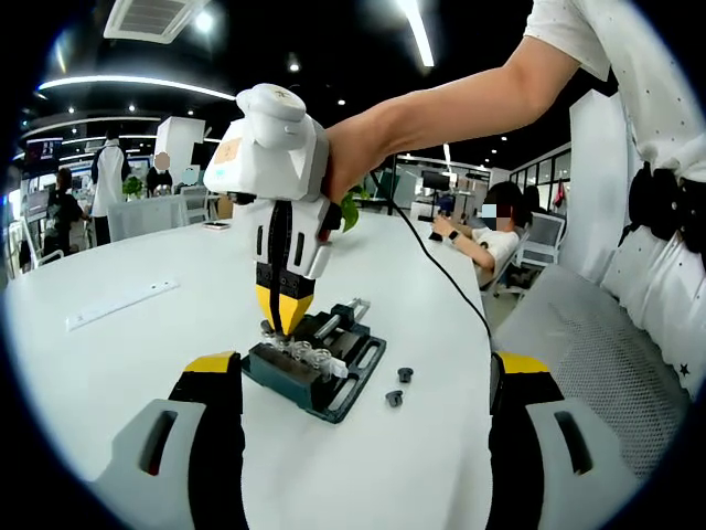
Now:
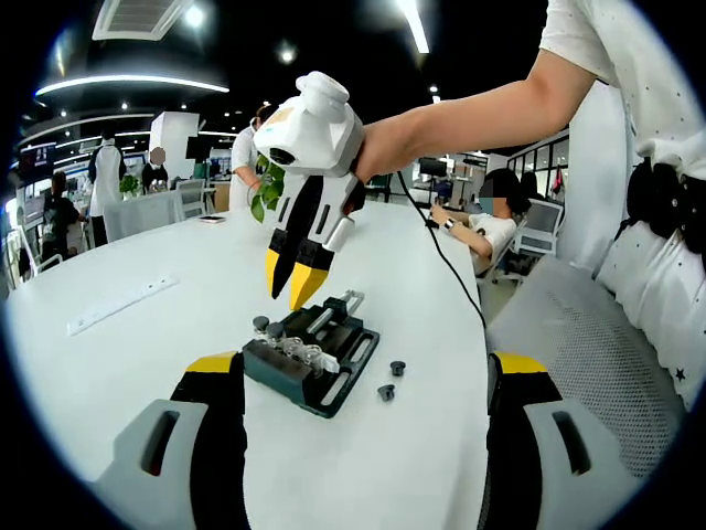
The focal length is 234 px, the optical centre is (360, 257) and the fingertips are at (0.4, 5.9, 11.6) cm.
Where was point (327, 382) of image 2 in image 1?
[334, 387]
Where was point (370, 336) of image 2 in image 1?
[376, 343]
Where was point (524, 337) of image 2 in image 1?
[527, 343]
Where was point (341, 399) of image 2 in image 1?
[348, 404]
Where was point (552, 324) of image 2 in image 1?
[555, 335]
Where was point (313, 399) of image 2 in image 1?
[321, 403]
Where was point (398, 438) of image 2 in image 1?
[406, 443]
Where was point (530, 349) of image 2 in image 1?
[532, 350]
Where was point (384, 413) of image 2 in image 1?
[391, 418]
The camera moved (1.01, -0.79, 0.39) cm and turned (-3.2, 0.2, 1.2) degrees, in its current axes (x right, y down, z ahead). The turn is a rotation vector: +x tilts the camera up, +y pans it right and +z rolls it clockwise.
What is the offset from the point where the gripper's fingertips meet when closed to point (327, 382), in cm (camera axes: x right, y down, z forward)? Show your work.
Same point in image 1: (334, 387)
Lens distortion: too large to triangulate
Depth: about 23.0 cm
Right of the camera: about -3.7 cm
Down from the camera: about 13.8 cm
Offset = (right, down, depth) - fingertips = (-3.7, 13.8, 23.0) - (0.4, 5.9, 11.6) = (-4.1, 7.9, 11.4) cm
Between the fingers? no
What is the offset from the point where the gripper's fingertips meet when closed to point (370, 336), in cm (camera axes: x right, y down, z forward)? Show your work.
Same point in image 1: (376, 343)
Lens distortion: small
Corrected for the turn = (376, 343) rotated by (3.2, -0.2, -1.2) degrees = (377, 328)
Disparity in y = 328 - 336 = -8 px, too small to triangulate
Depth: about 31.8 cm
Right of the camera: about 1.3 cm
Down from the camera: about 11.2 cm
Offset = (right, down, depth) - fingertips = (1.3, 11.2, 31.8) - (0.4, 5.9, 11.6) = (0.9, 5.3, 20.2) cm
Between the fingers? no
